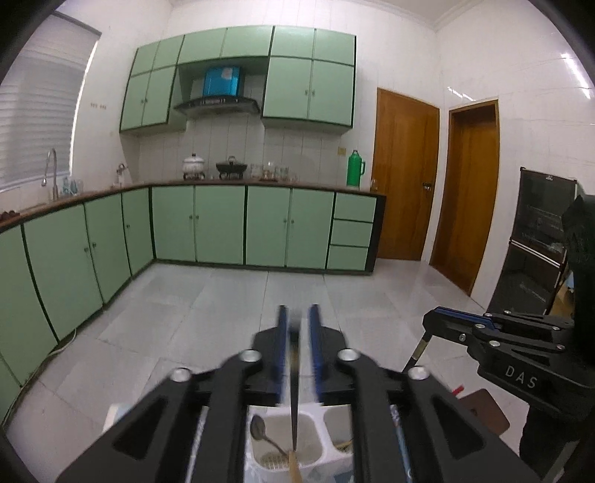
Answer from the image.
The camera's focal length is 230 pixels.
Which has more distance from the camera: the spot at (x=300, y=82) or the spot at (x=320, y=430)? Use a full sentence. From the camera's viewpoint, the farther of the spot at (x=320, y=430) and the spot at (x=300, y=82) is the spot at (x=300, y=82).
The spot at (x=395, y=331) is how far from the camera? Use a full sentence. Relative to the camera, the spot at (x=395, y=331) sits at a depth of 134 centimetres.
closest to cam between the spot at (x=220, y=301) and the spot at (x=343, y=233)? Use a full sentence. Comparing the spot at (x=220, y=301) with the spot at (x=343, y=233), the nearer to the camera is the spot at (x=220, y=301).
In terms of depth, which comes first from the camera: the spot at (x=325, y=321) or the spot at (x=421, y=301)? Use a full sentence. Comparing how far the spot at (x=325, y=321) and the spot at (x=421, y=301) are from the camera, the nearer is the spot at (x=325, y=321).
Straight-line distance, the spot at (x=343, y=233) to the spot at (x=421, y=301)? Use a full sentence. As the crow flies, the spot at (x=343, y=233) to the spot at (x=421, y=301) is 93 centimetres.
